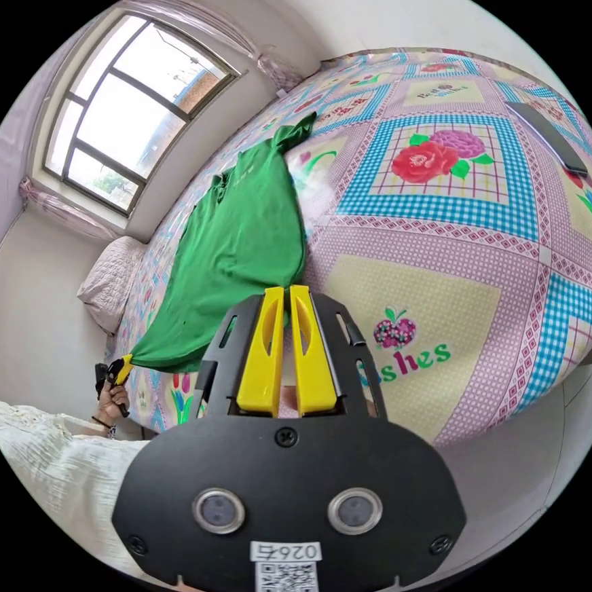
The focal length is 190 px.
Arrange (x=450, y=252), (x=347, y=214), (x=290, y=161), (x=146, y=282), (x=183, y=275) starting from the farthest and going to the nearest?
(x=146, y=282) > (x=183, y=275) > (x=290, y=161) > (x=347, y=214) > (x=450, y=252)

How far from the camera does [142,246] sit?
7.413ft

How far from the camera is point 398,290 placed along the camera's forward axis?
196mm

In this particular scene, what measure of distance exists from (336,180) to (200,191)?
1.20 m

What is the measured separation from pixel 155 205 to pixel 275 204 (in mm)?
2635

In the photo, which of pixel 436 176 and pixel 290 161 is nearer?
pixel 436 176

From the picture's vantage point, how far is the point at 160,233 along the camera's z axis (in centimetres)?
172.5

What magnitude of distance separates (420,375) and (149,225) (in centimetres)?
323.2

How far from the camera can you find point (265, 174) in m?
0.46

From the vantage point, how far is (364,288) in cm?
22.2

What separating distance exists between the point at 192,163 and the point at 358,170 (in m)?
2.34

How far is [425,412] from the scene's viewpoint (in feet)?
0.47

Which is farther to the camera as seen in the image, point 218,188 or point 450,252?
point 218,188

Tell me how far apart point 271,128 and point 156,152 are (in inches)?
80.89

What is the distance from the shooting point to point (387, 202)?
235 mm

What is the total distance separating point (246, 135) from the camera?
1.09 m

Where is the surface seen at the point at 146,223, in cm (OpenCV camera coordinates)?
(-215.6, -103.5, 214.0)

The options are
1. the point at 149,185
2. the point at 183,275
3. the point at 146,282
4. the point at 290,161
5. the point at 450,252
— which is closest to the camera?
the point at 450,252

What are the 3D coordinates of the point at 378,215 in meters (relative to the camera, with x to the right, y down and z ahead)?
(0.115, -0.111, 0.238)

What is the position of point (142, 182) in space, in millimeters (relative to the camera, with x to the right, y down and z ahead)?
(-2091, -1535, 1802)

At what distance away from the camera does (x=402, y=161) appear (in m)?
0.24

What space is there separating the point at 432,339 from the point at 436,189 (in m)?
0.20

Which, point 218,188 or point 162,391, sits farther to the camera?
point 218,188
